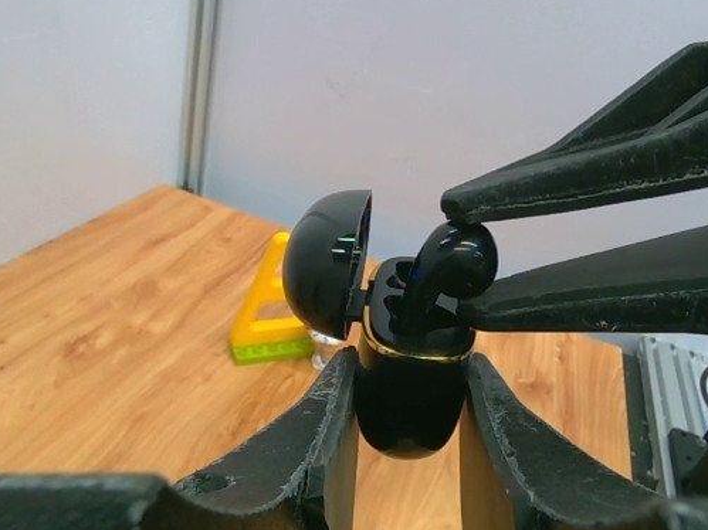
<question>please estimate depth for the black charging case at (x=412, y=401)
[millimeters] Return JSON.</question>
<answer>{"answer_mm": 109}</answer>
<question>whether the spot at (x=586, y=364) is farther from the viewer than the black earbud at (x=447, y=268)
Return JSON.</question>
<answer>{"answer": true}</answer>
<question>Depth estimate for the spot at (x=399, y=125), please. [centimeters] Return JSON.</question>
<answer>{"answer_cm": 85.5}</answer>
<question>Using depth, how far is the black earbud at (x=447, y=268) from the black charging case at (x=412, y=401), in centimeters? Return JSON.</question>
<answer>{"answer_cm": 2.5}</answer>
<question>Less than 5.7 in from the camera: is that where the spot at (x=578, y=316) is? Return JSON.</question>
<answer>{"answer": true}</answer>
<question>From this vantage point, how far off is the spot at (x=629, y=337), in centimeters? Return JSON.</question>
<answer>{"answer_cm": 86.1}</answer>
